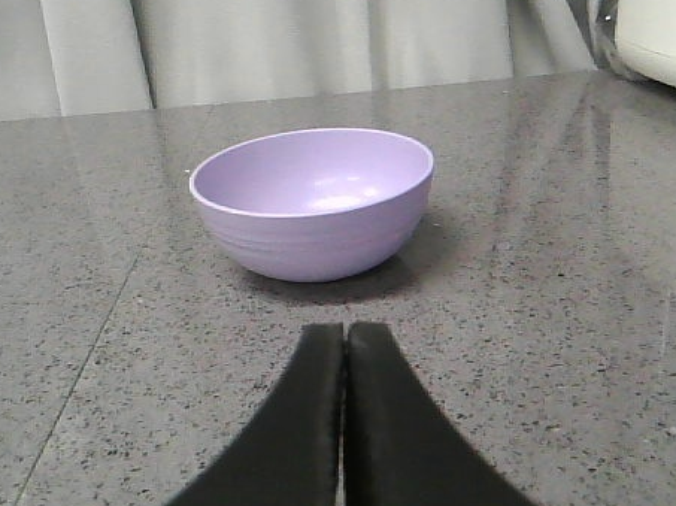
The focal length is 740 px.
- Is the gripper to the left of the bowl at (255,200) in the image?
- No
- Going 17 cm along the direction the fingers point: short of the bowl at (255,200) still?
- Yes
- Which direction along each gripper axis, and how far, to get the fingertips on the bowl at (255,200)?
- Left by 5.2 cm / down by 9.4 cm / forward by 31.5 cm
